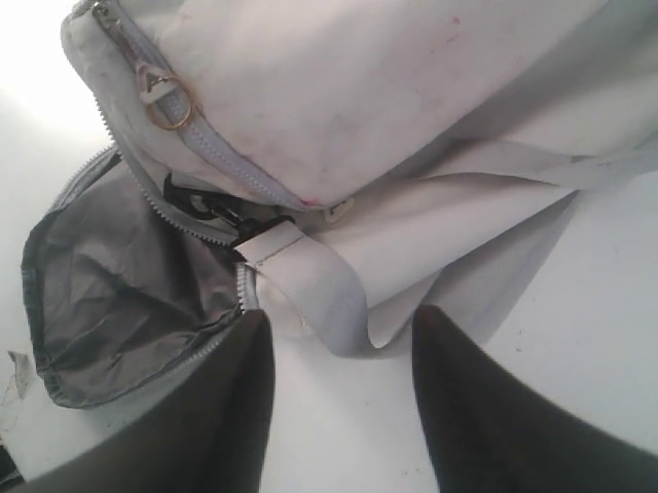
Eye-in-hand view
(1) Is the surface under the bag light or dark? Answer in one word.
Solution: Light
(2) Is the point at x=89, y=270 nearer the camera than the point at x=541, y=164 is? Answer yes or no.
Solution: no
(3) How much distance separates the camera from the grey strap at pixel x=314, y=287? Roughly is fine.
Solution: 26 centimeters
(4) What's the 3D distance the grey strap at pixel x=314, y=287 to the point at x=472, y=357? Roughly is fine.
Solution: 17 centimeters
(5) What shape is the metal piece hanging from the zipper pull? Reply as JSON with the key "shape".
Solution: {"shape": "ring"}
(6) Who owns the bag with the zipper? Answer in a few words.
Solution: Can't tell from the photo.
